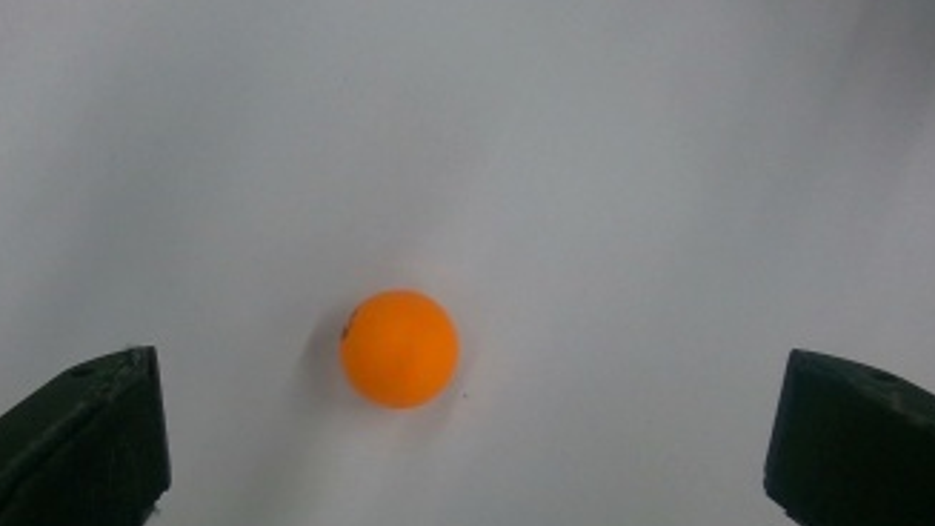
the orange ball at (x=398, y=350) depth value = 20 cm.
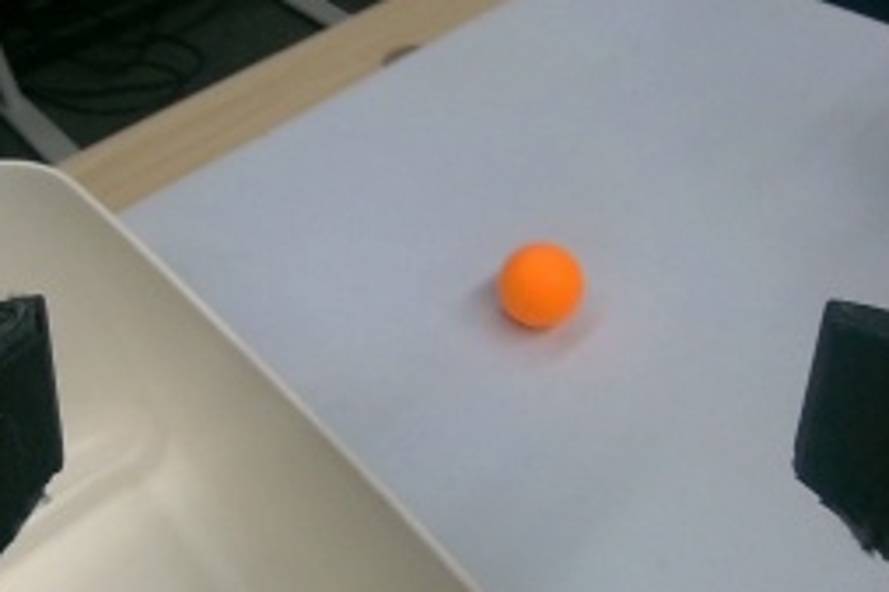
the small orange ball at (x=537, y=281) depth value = 35 cm.
